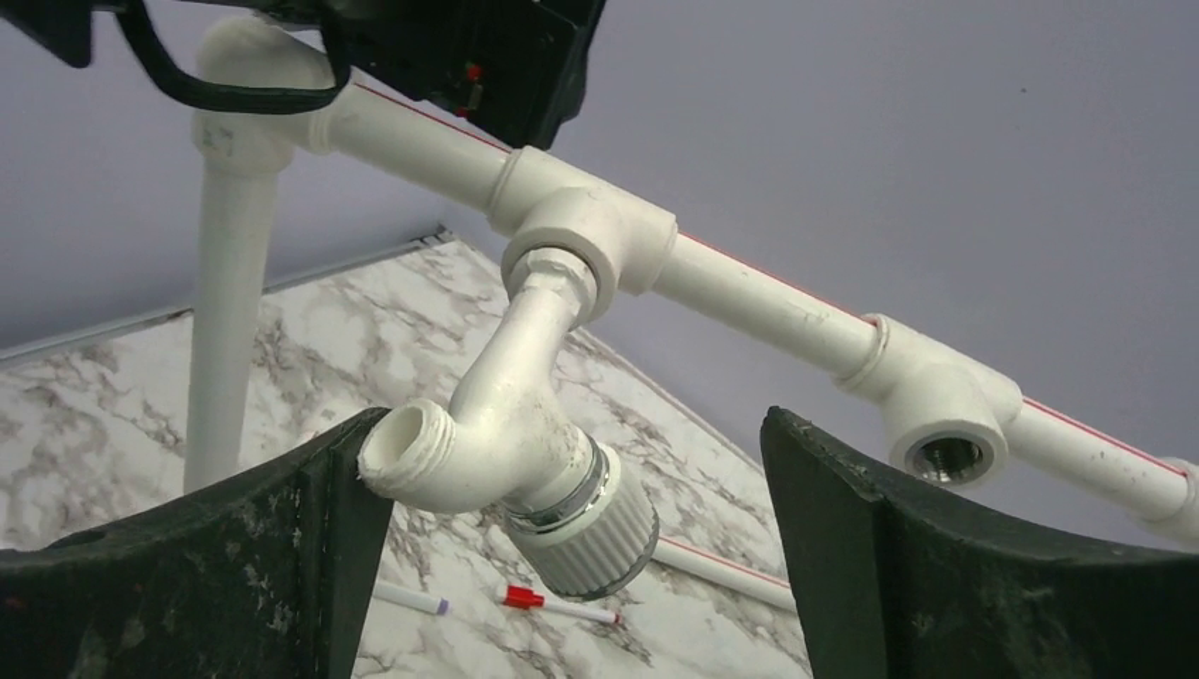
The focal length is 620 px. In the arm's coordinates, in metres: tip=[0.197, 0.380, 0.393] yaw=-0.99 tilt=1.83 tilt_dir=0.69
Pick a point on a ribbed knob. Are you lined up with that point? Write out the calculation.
Ribbed knob: at (588, 552)
Going straight down, the gripper lands at: (567, 450)
Error right in the image ~ 0.015 m
Error up in the image ~ -0.008 m
Image right, in the arm's axes = (cos(yaw), sin(yaw)) = (cos(-0.99), sin(-0.99)) = (0.549, -0.836)
Image up, in the arm's axes = (-sin(yaw), cos(yaw)) = (0.836, 0.549)
Move = error right * image right + error up * image up = 0.015 * (0.549, -0.836) + (-0.008) * (0.836, 0.549) = (0.002, -0.017) m
Goal = tip + move = (0.197, 0.380) + (0.002, -0.017) = (0.199, 0.363) m
Distance to move = sqrt(0.002**2 + (-0.017)**2) = 0.017 m
Lined up (within 0.02 m)? 0.017 < 0.02, so yes
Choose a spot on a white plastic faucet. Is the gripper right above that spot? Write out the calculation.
White plastic faucet: at (477, 453)
Going straight down, the gripper lands at: (567, 450)
Error right in the image ~ -0.022 m
Error up in the image ~ -0.014 m
Image right, in the arm's axes = (cos(yaw), sin(yaw)) = (cos(-0.99), sin(-0.99)) = (0.549, -0.836)
Image up, in the arm's axes = (-sin(yaw), cos(yaw)) = (0.836, 0.549)
Move = error right * image right + error up * image up = -0.022 * (0.549, -0.836) + (-0.014) * (0.836, 0.549) = (-0.024, 0.011) m
Goal = tip + move = (0.197, 0.380) + (-0.024, 0.011) = (0.173, 0.391) m
Distance to move = sqrt((-0.024)**2 + 0.011**2) = 0.026 m
Lined up (within 0.02 m)? 0.026 >= 0.02, so no
